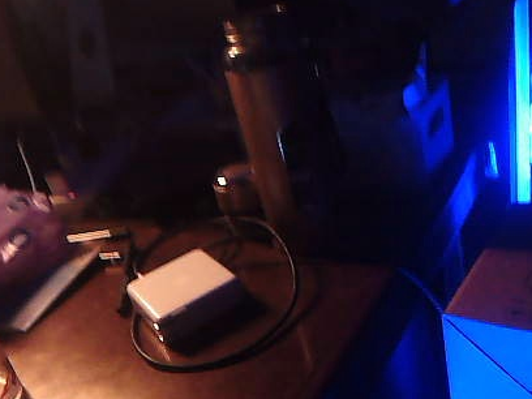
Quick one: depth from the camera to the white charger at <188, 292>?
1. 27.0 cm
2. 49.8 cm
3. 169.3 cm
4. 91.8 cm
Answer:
2. 49.8 cm
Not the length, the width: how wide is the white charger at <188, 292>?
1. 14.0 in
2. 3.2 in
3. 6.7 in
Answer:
2. 3.2 in
